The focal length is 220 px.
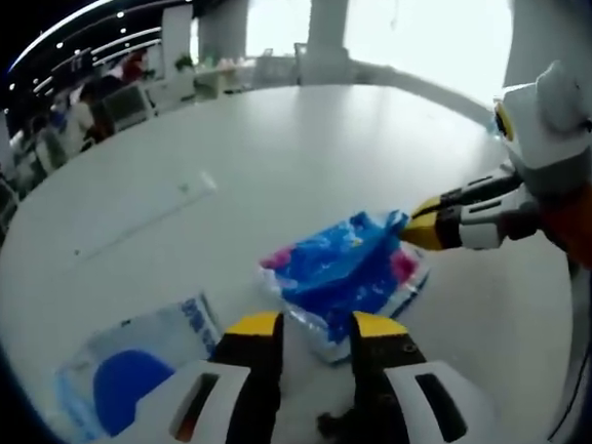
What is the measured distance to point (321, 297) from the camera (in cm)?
14.7

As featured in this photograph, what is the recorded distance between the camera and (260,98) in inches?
26.61

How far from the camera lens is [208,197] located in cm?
26.9

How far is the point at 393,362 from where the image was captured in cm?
6.3

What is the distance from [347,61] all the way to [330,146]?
3.831ft

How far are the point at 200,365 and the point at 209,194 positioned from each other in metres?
0.241

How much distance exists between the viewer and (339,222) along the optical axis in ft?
0.794

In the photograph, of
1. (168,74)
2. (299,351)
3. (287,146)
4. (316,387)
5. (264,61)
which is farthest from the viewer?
(168,74)

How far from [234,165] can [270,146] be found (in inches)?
3.42

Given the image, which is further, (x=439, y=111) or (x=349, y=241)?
(x=439, y=111)

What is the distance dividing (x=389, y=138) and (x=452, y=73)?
170.1 centimetres

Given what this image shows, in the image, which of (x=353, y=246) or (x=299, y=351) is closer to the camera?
(x=299, y=351)

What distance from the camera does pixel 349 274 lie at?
0.508 feet

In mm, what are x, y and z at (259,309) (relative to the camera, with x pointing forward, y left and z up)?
(167, 31, -71)

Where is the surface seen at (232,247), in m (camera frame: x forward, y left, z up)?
(0.212, 0.064, -0.026)

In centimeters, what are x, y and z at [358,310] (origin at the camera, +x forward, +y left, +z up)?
(15.3, -4.7, -6.8)

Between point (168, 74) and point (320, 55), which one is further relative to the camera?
point (168, 74)

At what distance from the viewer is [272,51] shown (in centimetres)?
183.3

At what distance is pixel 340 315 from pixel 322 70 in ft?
4.139

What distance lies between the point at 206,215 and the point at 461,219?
9.99 inches

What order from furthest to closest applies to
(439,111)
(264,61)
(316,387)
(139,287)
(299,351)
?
(264,61), (439,111), (139,287), (299,351), (316,387)

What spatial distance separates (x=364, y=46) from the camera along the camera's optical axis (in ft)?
5.492

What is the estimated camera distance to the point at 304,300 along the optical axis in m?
0.141
